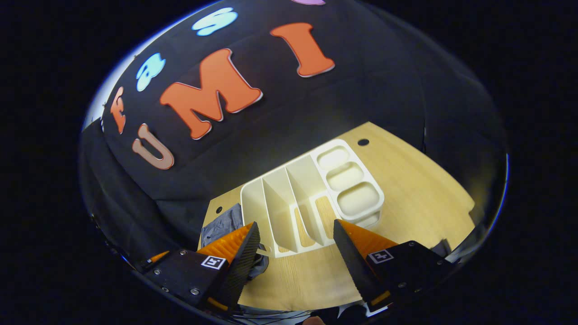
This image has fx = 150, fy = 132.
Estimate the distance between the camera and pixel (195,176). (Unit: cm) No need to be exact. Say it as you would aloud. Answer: sixty-seven centimetres
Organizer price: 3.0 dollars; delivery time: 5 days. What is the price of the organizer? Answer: The organizer costs 3.0 dollars.
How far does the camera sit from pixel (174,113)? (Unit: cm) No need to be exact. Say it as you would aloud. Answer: forty-one centimetres
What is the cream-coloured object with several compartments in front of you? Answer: It is a divided organizer tray.
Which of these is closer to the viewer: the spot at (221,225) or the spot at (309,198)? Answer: the spot at (309,198)
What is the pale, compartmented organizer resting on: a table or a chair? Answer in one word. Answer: Table
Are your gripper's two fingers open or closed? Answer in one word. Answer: Open
